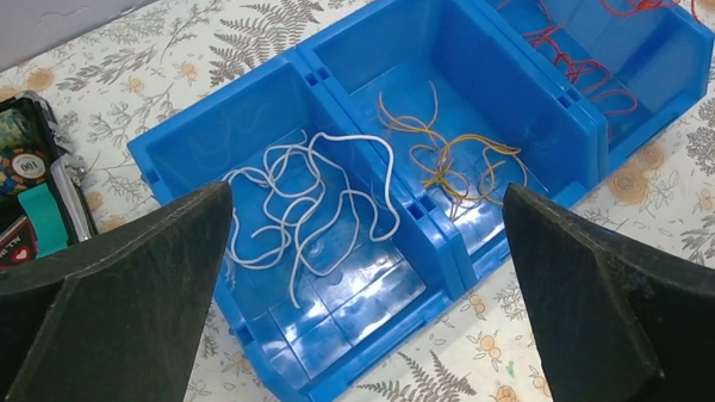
- would 5 cm of forward travel leave the gripper short of the blue bin seen at (x=308, y=352)
Answer yes or no.
- No.
- Compared with the jaws, is the blue bin seen at (x=308, y=352) on the left or the right?
- Left.
